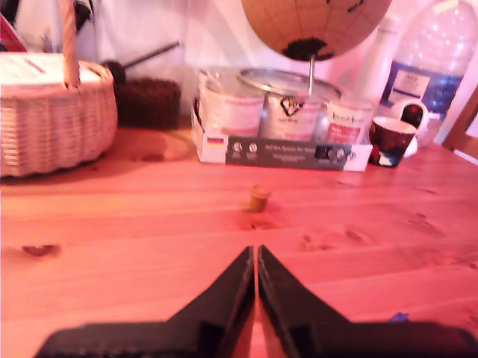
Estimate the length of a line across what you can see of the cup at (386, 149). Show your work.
True size: about 9.7 cm
Opposite edges: (381, 165), (396, 120)
Apparent size = sqrt((396 - 381)^2 + (165 - 120)^2) = 47 px
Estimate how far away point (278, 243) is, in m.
0.401
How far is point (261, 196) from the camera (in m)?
0.437
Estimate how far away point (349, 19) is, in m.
0.520
